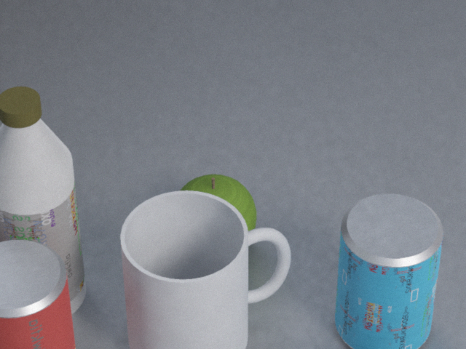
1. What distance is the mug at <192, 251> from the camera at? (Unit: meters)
Depth: 1.158 m.
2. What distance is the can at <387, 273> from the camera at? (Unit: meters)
Depth: 1.074 m.
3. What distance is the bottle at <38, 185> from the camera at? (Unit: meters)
Depth: 1.074 m.
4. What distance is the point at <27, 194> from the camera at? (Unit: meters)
Depth: 1.074 m.
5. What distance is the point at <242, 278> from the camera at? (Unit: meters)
Depth: 1.088 m.
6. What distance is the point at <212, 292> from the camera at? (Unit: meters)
Depth: 1.065 m.
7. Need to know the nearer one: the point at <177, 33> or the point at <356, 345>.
Pretty sure it's the point at <356, 345>.
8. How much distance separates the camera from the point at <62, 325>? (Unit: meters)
Close to 1.073 m.
